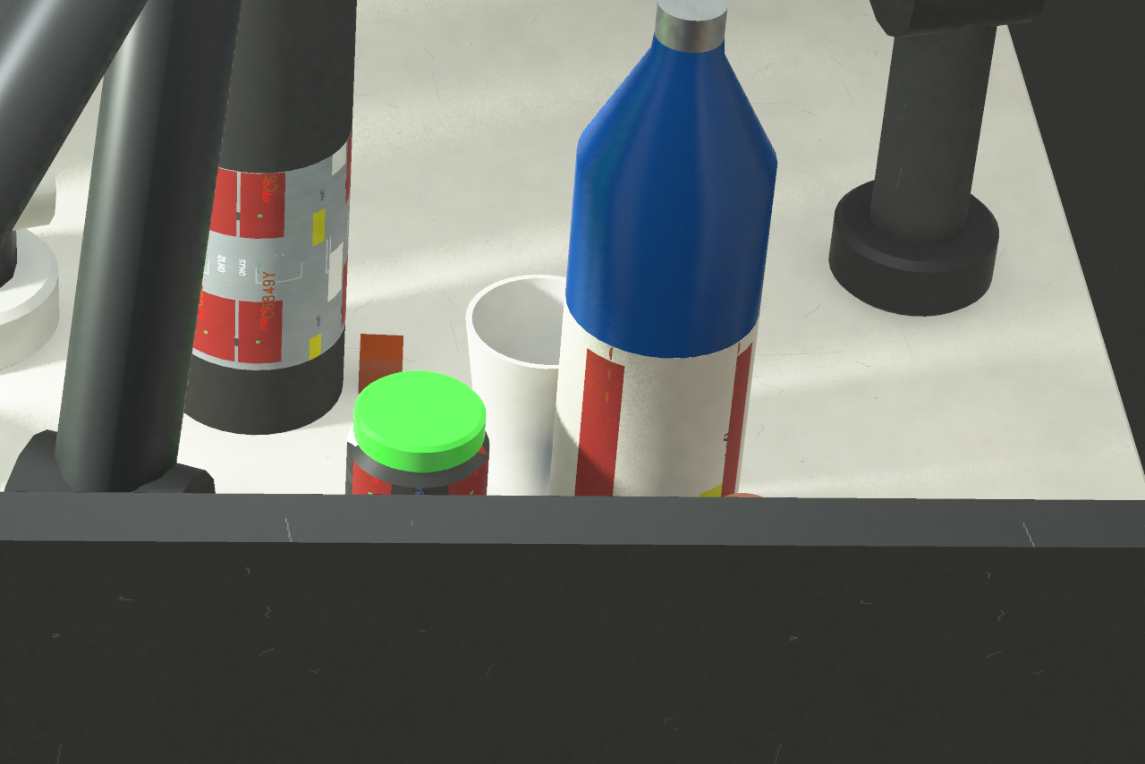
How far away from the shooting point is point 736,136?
1583mm

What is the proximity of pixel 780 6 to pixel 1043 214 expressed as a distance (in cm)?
24.2

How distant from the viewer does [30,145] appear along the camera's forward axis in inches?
52.72

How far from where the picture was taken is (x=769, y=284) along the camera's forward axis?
1.942 meters

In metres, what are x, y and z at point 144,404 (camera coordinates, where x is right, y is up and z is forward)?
(-0.179, -0.010, 1.545)

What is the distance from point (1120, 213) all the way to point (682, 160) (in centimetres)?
213.9

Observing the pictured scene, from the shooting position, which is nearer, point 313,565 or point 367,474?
point 313,565

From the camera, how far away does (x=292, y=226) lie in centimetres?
174.2

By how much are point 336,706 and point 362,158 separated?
1034 millimetres

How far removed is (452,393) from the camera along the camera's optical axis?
1676 millimetres

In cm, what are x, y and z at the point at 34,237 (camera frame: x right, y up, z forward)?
(-27.2, 7.3, 187.2)

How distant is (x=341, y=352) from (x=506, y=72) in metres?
0.319

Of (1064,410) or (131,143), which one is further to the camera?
(1064,410)

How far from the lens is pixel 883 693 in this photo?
3.315ft

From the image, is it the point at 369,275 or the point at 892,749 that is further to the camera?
the point at 369,275

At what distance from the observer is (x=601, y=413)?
1.654 meters

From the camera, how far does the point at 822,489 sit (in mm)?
1808

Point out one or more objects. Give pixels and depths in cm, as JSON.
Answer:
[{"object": "bottle", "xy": [665, 274], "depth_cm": 159.8}]
